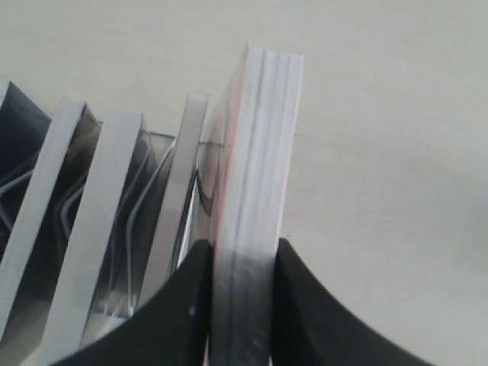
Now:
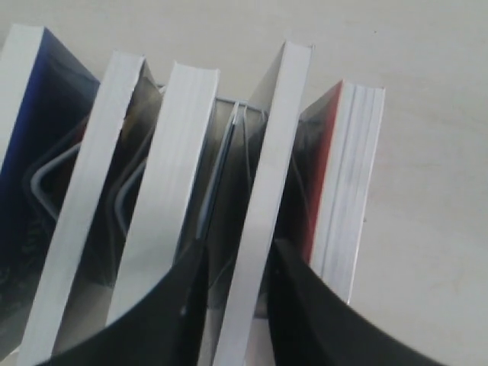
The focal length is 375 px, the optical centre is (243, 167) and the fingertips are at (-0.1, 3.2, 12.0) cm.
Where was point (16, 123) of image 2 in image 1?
out of view
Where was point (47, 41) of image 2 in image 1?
[11, 90]
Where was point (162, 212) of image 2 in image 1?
[96, 218]
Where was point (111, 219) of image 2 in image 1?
[58, 226]
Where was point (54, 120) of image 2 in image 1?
[13, 150]
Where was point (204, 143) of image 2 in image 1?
[135, 169]
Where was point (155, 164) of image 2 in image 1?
[92, 181]
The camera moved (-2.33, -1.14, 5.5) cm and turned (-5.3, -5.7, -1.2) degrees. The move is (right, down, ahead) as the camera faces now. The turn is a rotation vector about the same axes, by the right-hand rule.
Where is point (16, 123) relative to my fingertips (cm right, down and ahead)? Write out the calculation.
In image 1: out of view, so can't triangulate
Estimated depth ≈ 13.9 cm
Right of the camera = (x − centre x) × depth ÷ focal length = (16 − 243) × 13.9 ÷ 375 = -8.4 cm
Down from the camera = (y − centre y) × depth ÷ focal length = (123 − 167) × 13.9 ÷ 375 = -1.6 cm
From the fingertips = (right, down, depth) − fingertips = (-8.4, -1.6, 13.9) − (-0.1, 3.2, 12.0) = (-8.3, -4.8, 1.9) cm
Between the fingers? no
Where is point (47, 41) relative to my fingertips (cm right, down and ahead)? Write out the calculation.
In image 1: (11, 90)
Lens distortion: small, but the shift is too small to rely on once the turn is undone
Estimated depth ≈ 14.7 cm
Right of the camera = (x − centre x) × depth ÷ focal length = (47 − 243) × 14.7 ÷ 375 = -7.7 cm
Down from the camera = (y − centre y) × depth ÷ focal length = (41 − 167) × 14.7 ÷ 375 = -4.9 cm
From the fingertips = (right, down, depth) − fingertips = (-7.7, -4.9, 14.7) − (-0.1, 3.2, 12.0) = (-7.6, -8.1, 2.7) cm
Between the fingers? no
